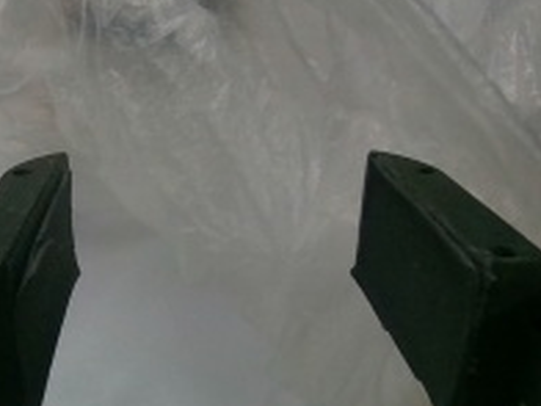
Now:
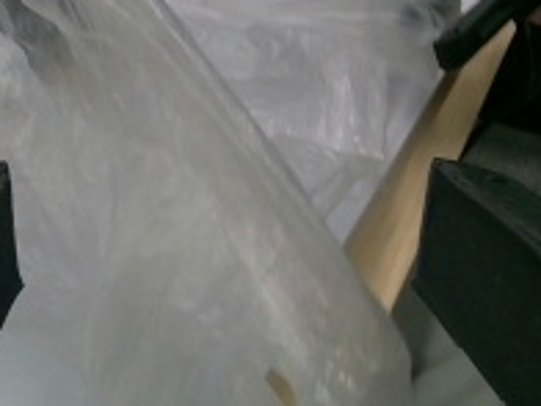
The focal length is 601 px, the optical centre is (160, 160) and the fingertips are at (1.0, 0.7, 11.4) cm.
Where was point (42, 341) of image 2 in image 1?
[226, 302]
